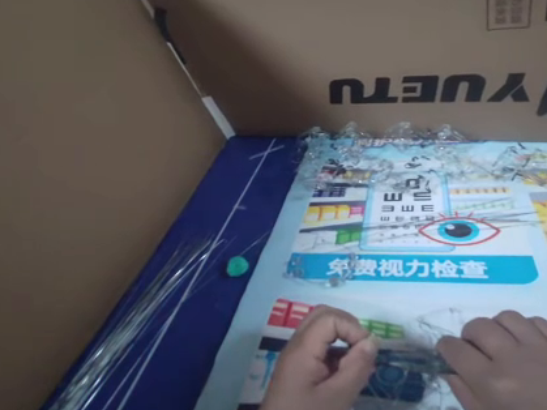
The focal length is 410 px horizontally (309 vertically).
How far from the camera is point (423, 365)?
31.8 cm

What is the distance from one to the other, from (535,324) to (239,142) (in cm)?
59.0

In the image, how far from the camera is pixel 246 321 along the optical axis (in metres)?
0.45

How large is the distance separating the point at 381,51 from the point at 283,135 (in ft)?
0.97

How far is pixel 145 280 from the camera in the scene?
21.44 inches

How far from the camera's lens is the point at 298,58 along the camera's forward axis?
1.817 feet

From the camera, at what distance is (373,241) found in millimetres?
478

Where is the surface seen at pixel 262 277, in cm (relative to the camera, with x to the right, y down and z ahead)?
(-0.8, 9.8, 48.6)

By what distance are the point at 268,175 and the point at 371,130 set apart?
18.7 cm

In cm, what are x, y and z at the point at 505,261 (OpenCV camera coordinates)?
(23.1, 7.4, 41.0)

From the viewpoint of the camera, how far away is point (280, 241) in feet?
1.71

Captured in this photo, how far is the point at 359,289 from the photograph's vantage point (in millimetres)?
438

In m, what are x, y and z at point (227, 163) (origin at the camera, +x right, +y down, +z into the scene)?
(-0.077, -0.097, 0.716)

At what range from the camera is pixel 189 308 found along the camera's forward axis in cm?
49.2

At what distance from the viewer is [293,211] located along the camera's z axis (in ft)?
1.83
